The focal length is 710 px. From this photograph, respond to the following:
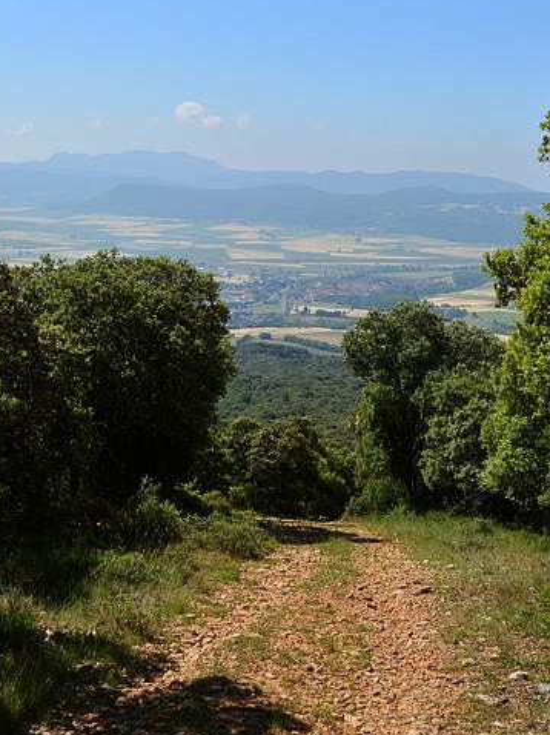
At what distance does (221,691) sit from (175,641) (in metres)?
2.02

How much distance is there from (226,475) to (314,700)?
32.3m

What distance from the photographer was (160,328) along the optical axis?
21411 mm

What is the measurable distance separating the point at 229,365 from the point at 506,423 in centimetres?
893

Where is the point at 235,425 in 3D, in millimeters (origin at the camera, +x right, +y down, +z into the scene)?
(-2892, 4229, 52330)

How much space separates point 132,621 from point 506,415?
1434 cm

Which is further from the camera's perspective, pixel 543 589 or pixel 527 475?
pixel 527 475

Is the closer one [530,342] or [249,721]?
[249,721]

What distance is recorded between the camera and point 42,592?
10981 millimetres

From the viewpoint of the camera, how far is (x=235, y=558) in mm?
16211

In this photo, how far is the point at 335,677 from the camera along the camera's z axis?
352 inches

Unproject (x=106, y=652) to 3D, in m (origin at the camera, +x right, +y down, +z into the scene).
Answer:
(-2.15, 3.64, 9.15)

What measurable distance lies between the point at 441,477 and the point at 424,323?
24.4 ft

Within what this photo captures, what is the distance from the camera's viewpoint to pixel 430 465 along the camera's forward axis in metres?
26.8

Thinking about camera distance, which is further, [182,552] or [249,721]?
[182,552]

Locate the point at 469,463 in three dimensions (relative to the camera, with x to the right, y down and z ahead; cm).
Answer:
(678, 335, 2509)

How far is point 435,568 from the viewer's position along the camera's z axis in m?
15.8

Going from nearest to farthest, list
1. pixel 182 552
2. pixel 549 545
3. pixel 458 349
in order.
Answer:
1. pixel 182 552
2. pixel 549 545
3. pixel 458 349

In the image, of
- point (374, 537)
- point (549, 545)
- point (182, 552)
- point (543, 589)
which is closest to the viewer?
point (543, 589)

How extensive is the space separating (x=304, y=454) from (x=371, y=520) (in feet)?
46.3

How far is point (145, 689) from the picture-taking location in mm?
8216

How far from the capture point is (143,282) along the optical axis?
23525mm

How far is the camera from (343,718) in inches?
301
